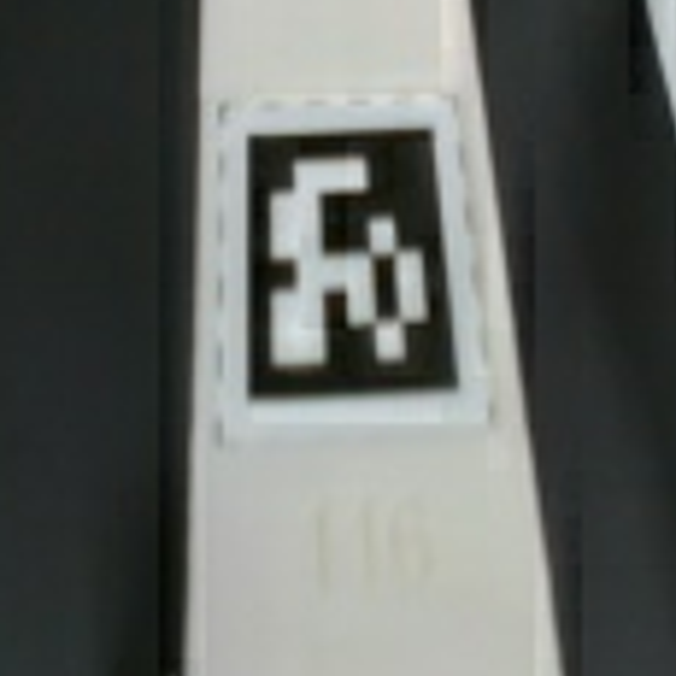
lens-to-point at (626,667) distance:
21.4 cm.
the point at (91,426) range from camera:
21.3 cm.
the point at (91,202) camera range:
21.5 cm.
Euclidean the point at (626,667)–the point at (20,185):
15.3 cm.
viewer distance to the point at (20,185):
21.5 cm.
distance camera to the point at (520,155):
21.9 cm.
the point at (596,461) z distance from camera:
21.6 cm.
